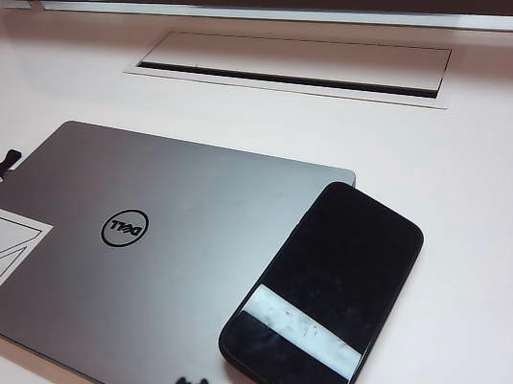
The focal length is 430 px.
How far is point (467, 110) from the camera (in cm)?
41.2
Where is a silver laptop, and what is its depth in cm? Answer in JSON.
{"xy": [163, 249], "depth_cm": 33.7}
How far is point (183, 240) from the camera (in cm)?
33.9
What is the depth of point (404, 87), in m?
0.452
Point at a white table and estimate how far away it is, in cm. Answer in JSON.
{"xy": [460, 364], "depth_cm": 26.4}
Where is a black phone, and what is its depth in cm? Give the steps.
Location: (326, 287)
Endpoints: (267, 266), (379, 333)
Apparent span = √((379 − 267)² + (333 − 266)²) = 131 px
True span ≈ 8.0 cm
Depth = focal length × true span ÷ apparent span = 430 × 8.0 ÷ 131 = 26.3 cm
